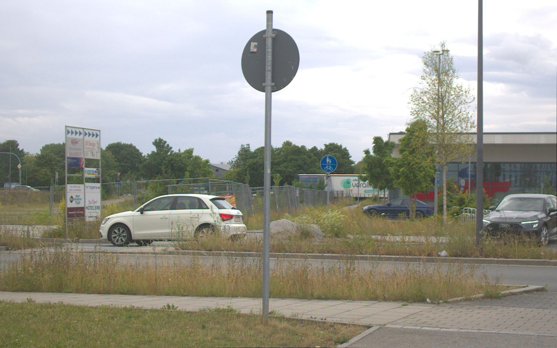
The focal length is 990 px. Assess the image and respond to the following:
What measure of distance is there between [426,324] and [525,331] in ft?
3.19

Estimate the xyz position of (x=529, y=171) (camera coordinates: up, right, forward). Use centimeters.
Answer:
(-11, 1972, 7755)

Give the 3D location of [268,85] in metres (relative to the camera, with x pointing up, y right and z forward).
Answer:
(0.79, -0.07, 9.30)

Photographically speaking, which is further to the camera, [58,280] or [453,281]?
[58,280]

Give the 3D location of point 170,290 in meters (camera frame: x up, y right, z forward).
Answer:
(-1.62, -1.45, 13.55)

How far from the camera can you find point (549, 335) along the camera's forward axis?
9.47 meters

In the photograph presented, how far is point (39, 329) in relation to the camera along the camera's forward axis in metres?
9.00

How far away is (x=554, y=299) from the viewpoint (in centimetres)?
1356

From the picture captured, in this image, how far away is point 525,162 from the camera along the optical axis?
77.6 m

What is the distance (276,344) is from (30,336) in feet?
7.02

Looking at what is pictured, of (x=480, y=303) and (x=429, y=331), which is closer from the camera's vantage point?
(x=429, y=331)

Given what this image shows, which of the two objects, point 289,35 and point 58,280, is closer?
point 289,35

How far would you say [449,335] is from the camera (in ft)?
29.8

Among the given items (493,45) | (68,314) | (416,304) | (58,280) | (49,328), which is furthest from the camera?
(493,45)

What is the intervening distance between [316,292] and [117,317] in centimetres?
381

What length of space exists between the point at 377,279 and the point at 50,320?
4.82m

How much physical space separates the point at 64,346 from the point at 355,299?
524 centimetres

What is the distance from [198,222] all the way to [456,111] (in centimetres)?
1320

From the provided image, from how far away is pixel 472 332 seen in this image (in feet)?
31.2

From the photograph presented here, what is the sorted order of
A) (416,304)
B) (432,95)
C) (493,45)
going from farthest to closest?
(432,95) > (493,45) > (416,304)

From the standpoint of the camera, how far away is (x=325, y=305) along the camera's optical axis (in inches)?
470

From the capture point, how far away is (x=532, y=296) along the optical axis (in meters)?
13.8

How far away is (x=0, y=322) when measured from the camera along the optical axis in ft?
30.5
